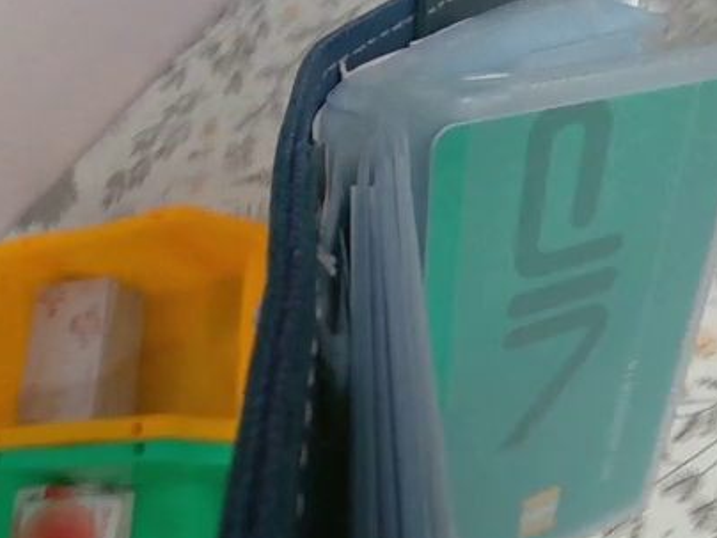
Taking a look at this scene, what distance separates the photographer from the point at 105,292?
0.450 metres

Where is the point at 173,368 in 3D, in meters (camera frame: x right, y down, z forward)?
(-0.113, 0.060, 0.461)

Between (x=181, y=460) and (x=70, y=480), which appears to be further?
(x=70, y=480)

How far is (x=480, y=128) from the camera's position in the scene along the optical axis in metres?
0.089

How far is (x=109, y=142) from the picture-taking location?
0.546 m

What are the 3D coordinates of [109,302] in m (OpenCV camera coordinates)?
(-0.147, 0.020, 0.449)

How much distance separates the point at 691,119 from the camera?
0.106 metres

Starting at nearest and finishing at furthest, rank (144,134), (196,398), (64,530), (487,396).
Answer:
(487,396) < (64,530) < (196,398) < (144,134)

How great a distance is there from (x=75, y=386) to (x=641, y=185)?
390 mm

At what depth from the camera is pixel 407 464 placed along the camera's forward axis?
0.062 m

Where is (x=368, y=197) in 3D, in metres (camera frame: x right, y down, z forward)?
(0.001, -0.007, 0.073)

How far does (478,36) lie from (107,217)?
46.7 centimetres

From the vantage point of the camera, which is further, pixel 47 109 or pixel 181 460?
pixel 47 109

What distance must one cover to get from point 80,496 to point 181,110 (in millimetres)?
263

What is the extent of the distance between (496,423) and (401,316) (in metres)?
0.053

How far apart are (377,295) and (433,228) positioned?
26 millimetres

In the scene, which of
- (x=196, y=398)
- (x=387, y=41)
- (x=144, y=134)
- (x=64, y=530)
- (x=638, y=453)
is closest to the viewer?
(x=387, y=41)

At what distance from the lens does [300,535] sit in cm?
5.6

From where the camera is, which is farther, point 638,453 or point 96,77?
point 96,77

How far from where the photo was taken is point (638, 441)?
13.6 cm

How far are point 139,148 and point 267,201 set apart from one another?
0.116 m

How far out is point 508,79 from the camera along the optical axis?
0.302 ft

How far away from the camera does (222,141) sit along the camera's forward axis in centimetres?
51.0
